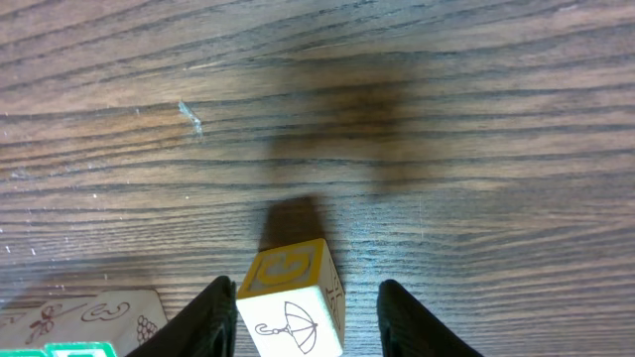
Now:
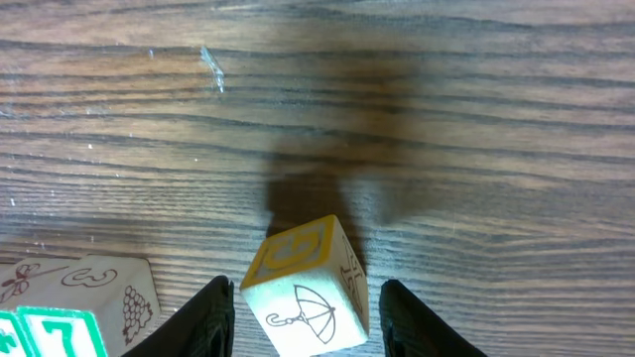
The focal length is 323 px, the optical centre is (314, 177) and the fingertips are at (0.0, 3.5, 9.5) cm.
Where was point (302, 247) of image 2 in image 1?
[293, 266]
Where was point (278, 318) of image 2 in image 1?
[266, 328]
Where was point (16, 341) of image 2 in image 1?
out of view
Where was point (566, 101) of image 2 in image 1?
[498, 111]
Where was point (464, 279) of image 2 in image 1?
[440, 277]
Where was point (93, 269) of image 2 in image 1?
[108, 303]
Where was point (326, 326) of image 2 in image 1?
[308, 339]
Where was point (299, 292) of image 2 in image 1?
[288, 307]
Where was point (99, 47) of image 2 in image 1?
[93, 111]
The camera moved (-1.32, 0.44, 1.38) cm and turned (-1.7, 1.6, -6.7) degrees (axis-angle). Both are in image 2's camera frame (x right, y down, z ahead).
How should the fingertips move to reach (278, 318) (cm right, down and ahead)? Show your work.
In image 1: (266, 328)
Lens distortion: small
With the camera's turn undone = (266, 328) rotated by (1.7, -1.6, 6.7) degrees = (241, 310)
Parallax in x = 241 - 278 = -37 px
Pixels from centre = 241 - 314 = -73 px
Depth = (focal length · move right - pixels from centre · move ahead) / parallax = (323 · (-1.32) - (-73) · 1.38) / (-37) = (-426.36 - (-100.74)) / (-37) = -325.62 / (-37) = 8.8 cm
Right of the camera = (x - centre x) · depth / focal length = (278 - 314) · 8.8 / 323 = -1.0 cm
Down from the camera = (y - centre y) · depth / focal length = (318 - 177) · 8.8 / 323 = 3.8 cm
From the fingertips = (right, down, depth) - fingertips = (-1.0, 3.8, 8.8) - (0.0, 3.5, 9.5) = (-1.0, 0.3, -0.7) cm
Would closing now pinch that exact spot? yes
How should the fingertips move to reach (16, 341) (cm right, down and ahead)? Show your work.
In image 1: out of view, so can't triangulate
Depth by eye ≈ 11.4 cm
Right of the camera = (x - centre x) · depth / focal length = (16 - 314) · 11.4 / 323 = -10.5 cm
Down from the camera = (y - centre y) · depth / focal length = (341 - 177) · 11.4 / 323 = 5.8 cm
From the fingertips = (right, down, depth) - fingertips = (-10.5, 5.8, 11.4) - (0.0, 3.5, 9.5) = (-10.5, 2.3, 1.9) cm
Would closing now pinch that exact spot? no
